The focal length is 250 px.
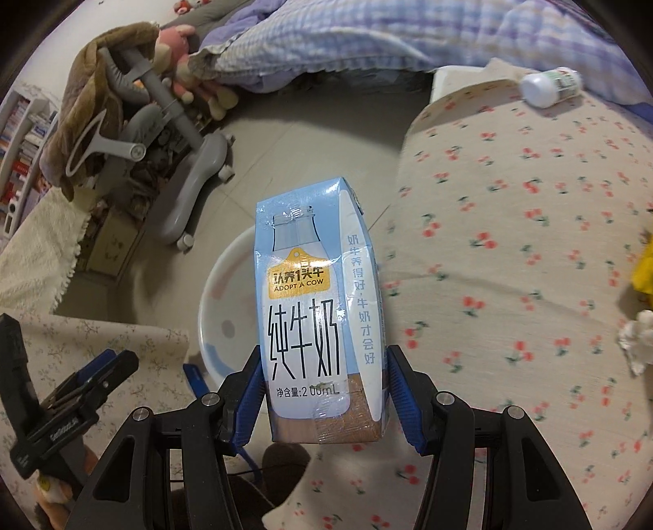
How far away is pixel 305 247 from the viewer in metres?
0.109

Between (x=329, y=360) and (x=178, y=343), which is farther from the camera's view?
(x=178, y=343)

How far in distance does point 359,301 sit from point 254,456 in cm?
61.3

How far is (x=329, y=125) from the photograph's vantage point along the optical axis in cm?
73.4

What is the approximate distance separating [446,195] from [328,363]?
0.150 m

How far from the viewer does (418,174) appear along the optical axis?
0.607ft

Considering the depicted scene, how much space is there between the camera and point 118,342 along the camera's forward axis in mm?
396

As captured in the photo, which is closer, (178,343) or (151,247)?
(178,343)

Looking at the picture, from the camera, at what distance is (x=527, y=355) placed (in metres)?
0.108

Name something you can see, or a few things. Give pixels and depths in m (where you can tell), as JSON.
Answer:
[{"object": "table", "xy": [509, 244], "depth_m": 0.131}, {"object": "white paper scrap", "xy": [636, 338]}, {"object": "milk carton", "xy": [314, 318], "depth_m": 0.101}, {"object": "small white bottle", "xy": [548, 85]}]

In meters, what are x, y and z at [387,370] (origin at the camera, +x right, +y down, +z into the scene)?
(0.026, 0.037, 0.104)

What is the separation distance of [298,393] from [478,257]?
13.3 cm

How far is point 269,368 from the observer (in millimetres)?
101

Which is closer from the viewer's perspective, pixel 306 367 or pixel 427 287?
pixel 306 367

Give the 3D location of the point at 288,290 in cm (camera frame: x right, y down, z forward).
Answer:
(-1.7, 0.1, 10.6)

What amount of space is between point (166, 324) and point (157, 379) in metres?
0.393

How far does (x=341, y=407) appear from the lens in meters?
0.093

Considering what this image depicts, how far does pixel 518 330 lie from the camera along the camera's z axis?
11.5 cm
